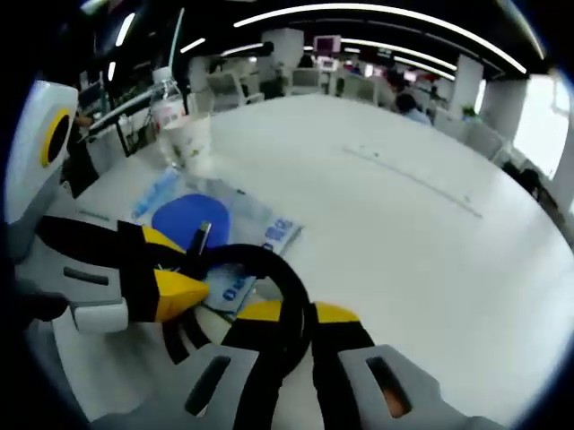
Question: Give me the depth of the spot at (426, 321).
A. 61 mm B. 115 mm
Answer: B

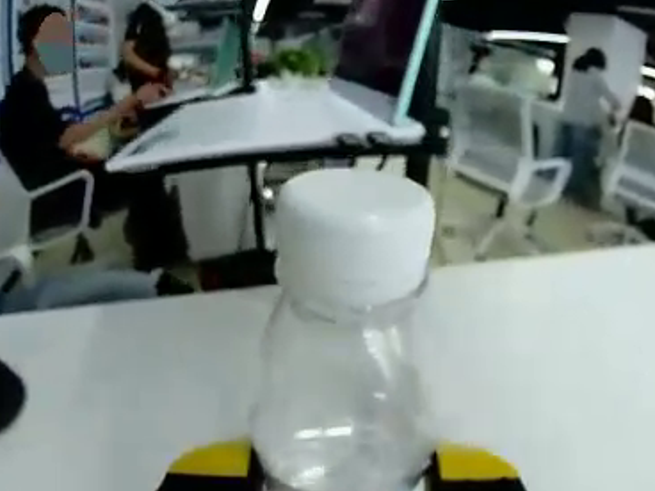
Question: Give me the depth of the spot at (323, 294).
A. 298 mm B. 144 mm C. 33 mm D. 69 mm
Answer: D

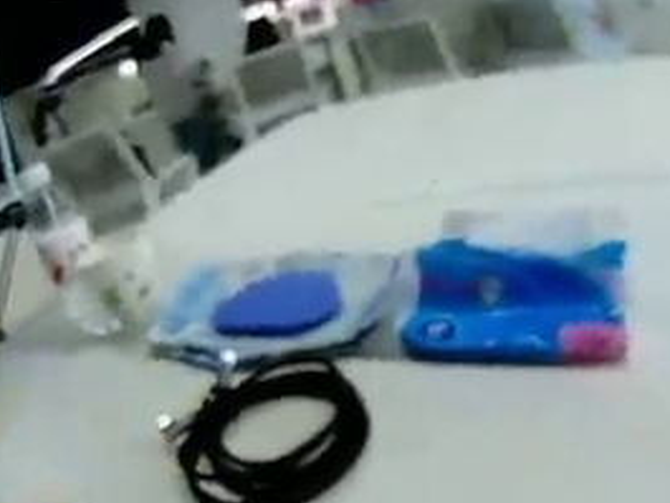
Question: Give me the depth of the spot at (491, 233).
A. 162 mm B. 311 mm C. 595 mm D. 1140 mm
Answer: B

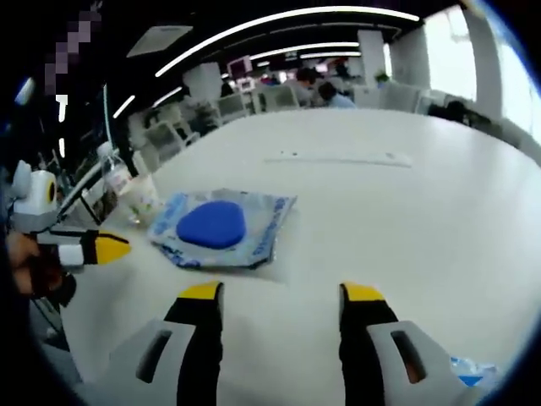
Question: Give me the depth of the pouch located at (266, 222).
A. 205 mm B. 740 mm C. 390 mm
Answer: A

